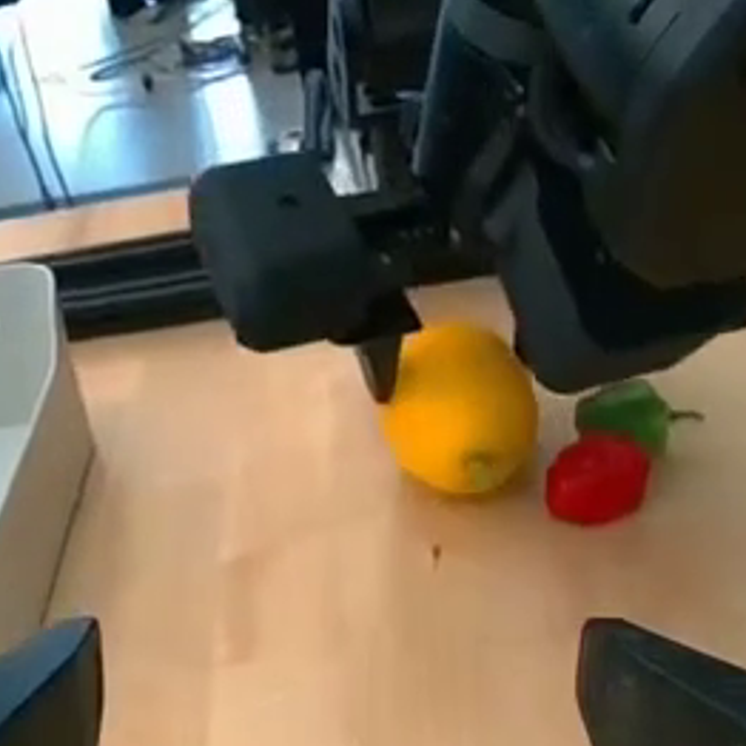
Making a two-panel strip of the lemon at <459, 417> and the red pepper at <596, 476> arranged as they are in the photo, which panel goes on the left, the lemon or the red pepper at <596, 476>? The lemon
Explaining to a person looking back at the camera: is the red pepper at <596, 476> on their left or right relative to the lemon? Left
